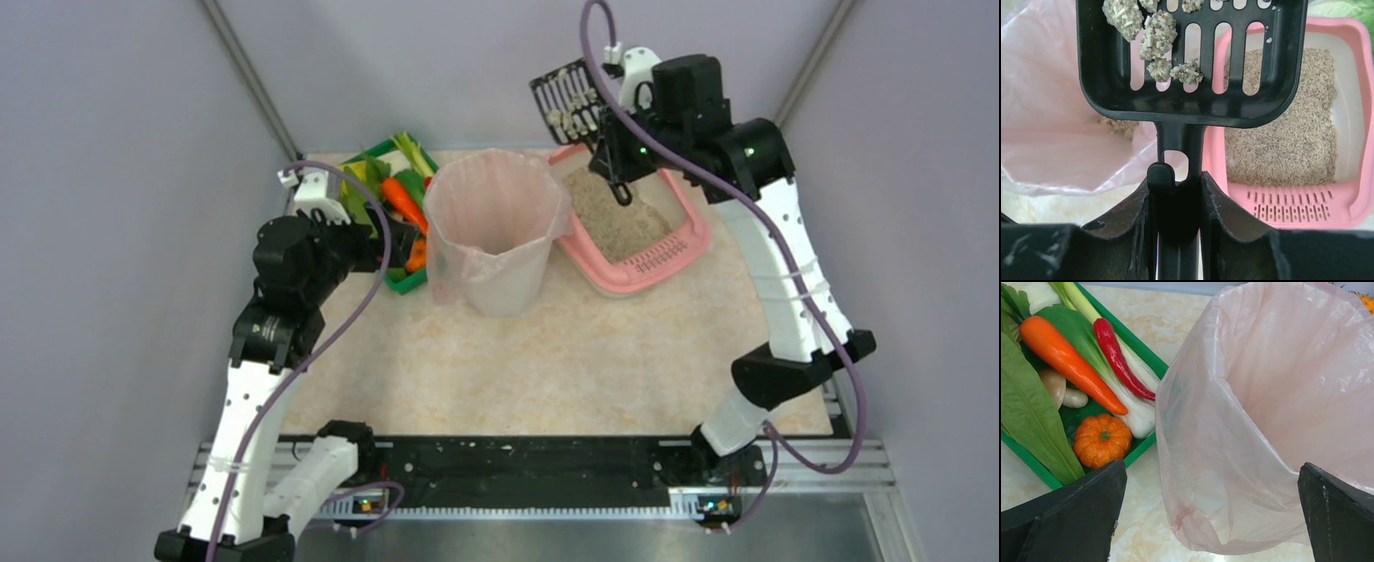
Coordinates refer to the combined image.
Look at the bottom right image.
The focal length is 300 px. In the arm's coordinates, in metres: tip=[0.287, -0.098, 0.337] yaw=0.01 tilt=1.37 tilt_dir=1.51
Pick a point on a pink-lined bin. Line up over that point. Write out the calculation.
Pink-lined bin: at (1286, 403)
Spot straight below the gripper: (1132, 546)
Gap right in the image ~ 0.161 m
Gap up in the image ~ 0.168 m
Image right, in the arm's axes = (cos(yaw), sin(yaw)) = (cos(0.01), sin(0.01)) = (1.000, 0.010)
Image up, in the arm's axes = (-sin(yaw), cos(yaw)) = (-0.010, 1.000)
Move = gap right * image right + gap up * image up = 0.161 * (1.000, 0.010) + 0.168 * (-0.010, 1.000) = (0.159, 0.170) m
Target = tip + move = (0.287, -0.098) + (0.159, 0.170) = (0.446, 0.072) m
Length of the move = sqrt(0.159**2 + 0.170**2) = 0.233 m
Lined up to begin with (within 0.02 m)? 0.233 >= 0.02, so no
